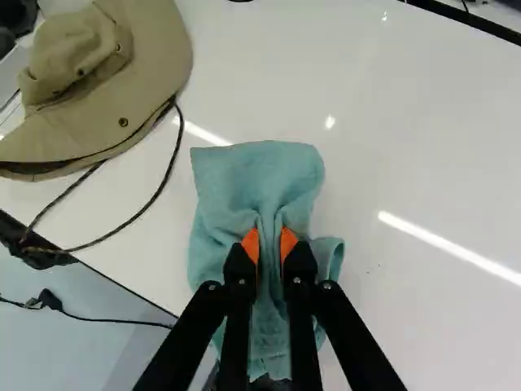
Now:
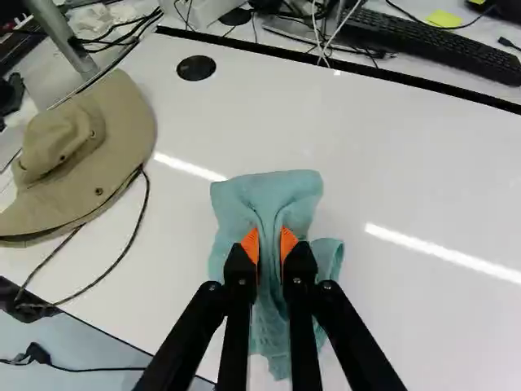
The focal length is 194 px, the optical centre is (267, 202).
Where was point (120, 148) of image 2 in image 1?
[150, 72]
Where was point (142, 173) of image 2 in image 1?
[174, 107]
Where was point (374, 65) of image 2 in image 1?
[464, 9]
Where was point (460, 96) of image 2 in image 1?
out of view
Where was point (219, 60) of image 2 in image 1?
out of view
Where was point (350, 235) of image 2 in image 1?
[433, 207]
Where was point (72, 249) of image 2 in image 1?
[91, 189]
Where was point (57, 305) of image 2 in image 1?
[71, 252]
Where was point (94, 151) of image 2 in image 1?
[118, 73]
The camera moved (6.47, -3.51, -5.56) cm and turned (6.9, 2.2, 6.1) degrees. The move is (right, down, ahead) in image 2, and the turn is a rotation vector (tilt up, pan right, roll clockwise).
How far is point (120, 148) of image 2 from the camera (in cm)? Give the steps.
In image 1: (150, 72)
Lens distortion: small
Without the rotation = (150, 72) rotated by (-6.9, -2.2, -6.1) degrees = (136, 113)
Shift in y = 113 - 148 = -35 px
Pixels from centre = 113 - 202 = -89 px
Depth = (focal length · move down - pixels from centre · move ahead) / shift = (194 · (-3.51) - (-89) · (-5.56)) / (-35) = (-680.94 - 494.84) / (-35) = -1175.78 / (-35) = 33.6 cm
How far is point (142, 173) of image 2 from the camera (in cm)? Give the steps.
In image 1: (174, 107)
Lens distortion: small
Without the rotation = (174, 107) rotated by (-6.9, -2.2, -6.1) degrees = (161, 143)
Shift in y = 143 - 173 = -30 px
Pixels from centre = 143 - 202 = -59 px
Depth = (focal length · move down - pixels from centre · move ahead) / shift = (194 · (-3.51) - (-59) · (-5.56)) / (-30) = (-680.94 - 328.04) / (-30) = -1008.98 / (-30) = 33.6 cm
